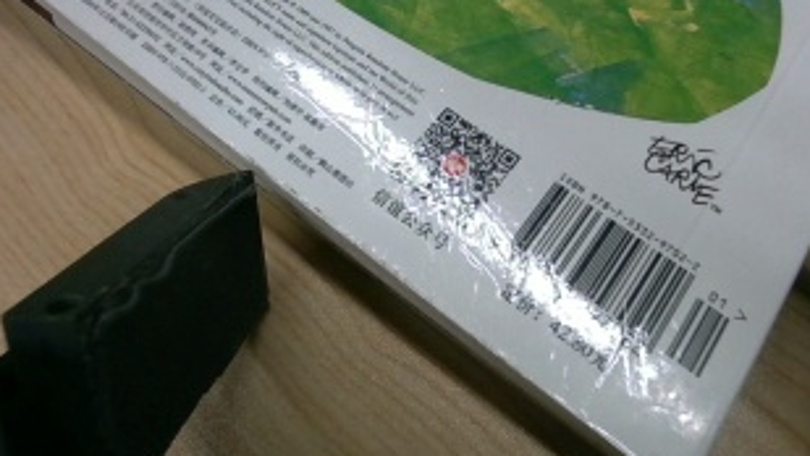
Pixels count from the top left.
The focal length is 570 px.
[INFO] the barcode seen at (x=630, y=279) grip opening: 12 mm
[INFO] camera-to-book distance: 100 mm
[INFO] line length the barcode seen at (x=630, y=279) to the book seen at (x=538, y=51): 42 mm
